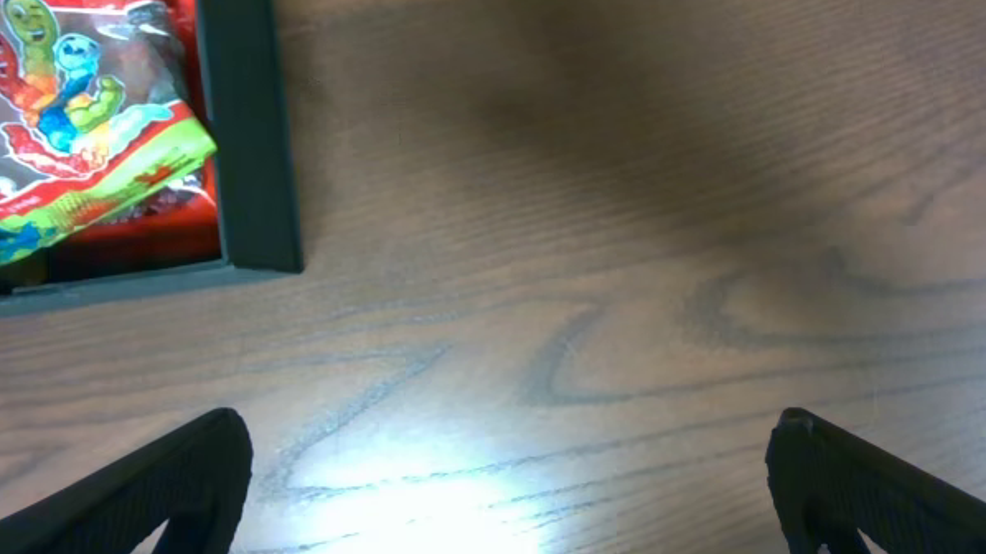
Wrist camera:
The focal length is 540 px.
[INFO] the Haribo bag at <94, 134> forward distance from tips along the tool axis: 0.114 metres.
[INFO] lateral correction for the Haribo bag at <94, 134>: Left.
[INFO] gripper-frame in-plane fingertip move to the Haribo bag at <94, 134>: 0.145 metres to the left, 0.033 metres up.
